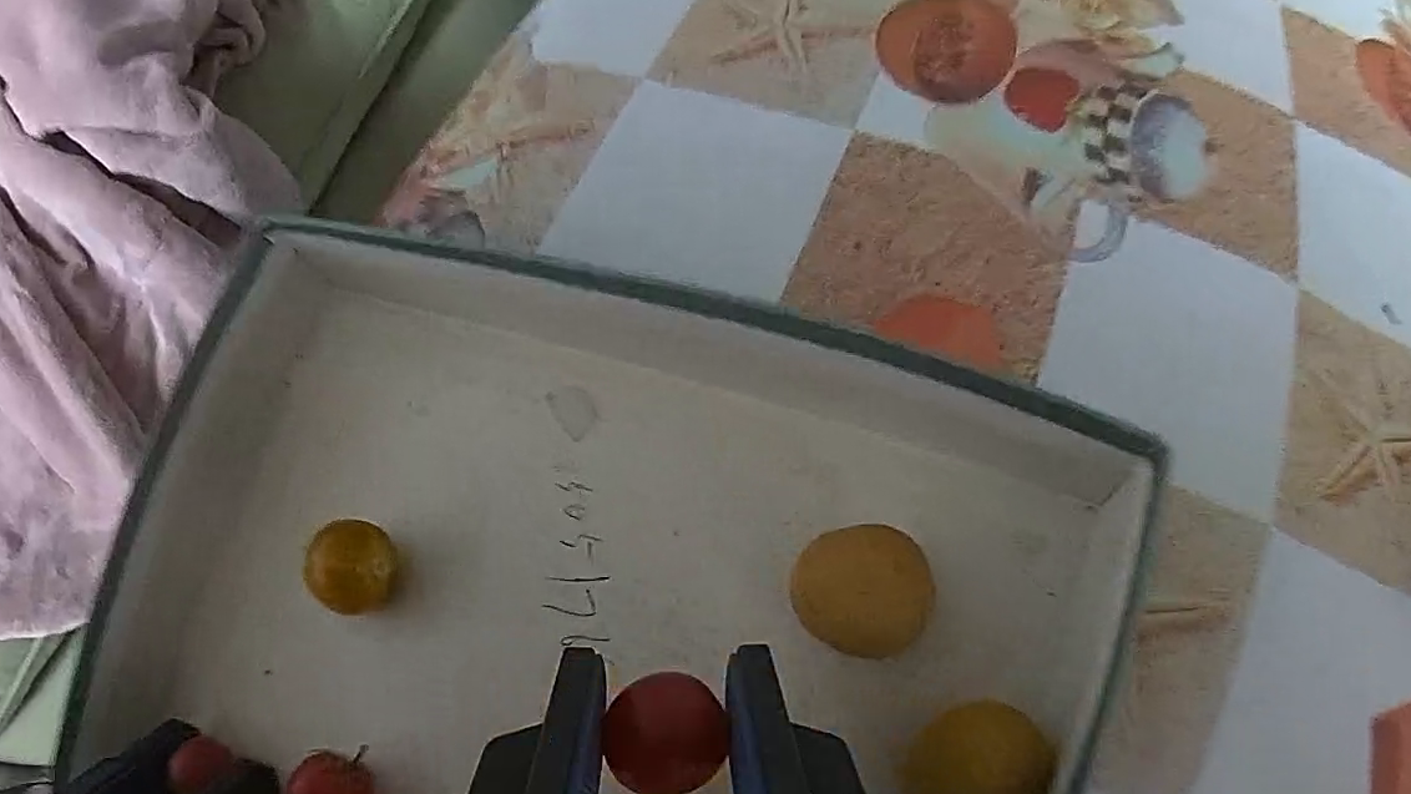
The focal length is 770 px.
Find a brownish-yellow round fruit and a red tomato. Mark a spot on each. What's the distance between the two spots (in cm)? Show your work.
Brownish-yellow round fruit: at (863, 587), depth ≈ 12.5 cm
Red tomato: at (662, 728), depth ≈ 10.8 cm
Difference in the image plane ≈ 3.8 cm
Depth difference = 12.5 - 10.8 = 1.7 cm
Straight-line distance = sqrt(difference in the image plane^2 + depth difference^2) = sqrt(3.8^2 + 1.7^2) = 4.2 cm
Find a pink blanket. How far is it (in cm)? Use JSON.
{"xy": [66, 160], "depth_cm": 30.3}
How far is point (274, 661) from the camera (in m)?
0.169
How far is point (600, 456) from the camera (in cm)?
16.3
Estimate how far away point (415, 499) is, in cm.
17.1
